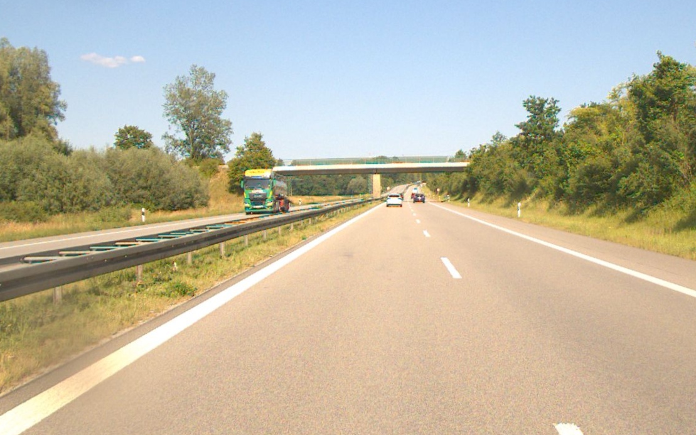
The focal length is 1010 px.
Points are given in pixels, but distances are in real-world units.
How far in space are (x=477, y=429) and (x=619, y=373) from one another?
2.36 metres

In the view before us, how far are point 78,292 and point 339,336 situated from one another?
5553mm

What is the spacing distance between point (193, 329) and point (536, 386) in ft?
15.8

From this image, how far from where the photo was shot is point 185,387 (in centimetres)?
812

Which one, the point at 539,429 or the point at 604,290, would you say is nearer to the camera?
the point at 539,429

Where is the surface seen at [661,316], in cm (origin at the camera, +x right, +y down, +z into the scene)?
(398, 120, 1261)

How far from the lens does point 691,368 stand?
28.9ft

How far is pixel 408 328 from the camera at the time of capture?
11.5 meters

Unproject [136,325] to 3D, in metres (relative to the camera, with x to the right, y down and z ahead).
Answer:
(-2.39, 1.17, 11.85)

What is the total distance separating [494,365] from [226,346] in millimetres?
2751

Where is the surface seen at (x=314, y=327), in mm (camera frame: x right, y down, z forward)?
(-374, 1193, 11606)

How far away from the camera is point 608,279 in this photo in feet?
59.6

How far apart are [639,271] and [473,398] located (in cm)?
1320

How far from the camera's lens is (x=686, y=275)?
18824mm

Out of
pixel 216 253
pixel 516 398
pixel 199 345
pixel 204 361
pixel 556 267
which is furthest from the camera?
pixel 216 253

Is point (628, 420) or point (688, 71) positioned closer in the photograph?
point (628, 420)

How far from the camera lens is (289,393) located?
309 inches

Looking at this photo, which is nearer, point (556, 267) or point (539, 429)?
point (539, 429)

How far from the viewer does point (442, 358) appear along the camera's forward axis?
370 inches

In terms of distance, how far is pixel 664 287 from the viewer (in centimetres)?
1658

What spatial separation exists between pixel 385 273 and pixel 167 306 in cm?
617

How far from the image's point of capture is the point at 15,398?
7683mm

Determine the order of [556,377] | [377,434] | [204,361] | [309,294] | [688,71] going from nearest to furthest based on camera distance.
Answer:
1. [377,434]
2. [556,377]
3. [204,361]
4. [309,294]
5. [688,71]
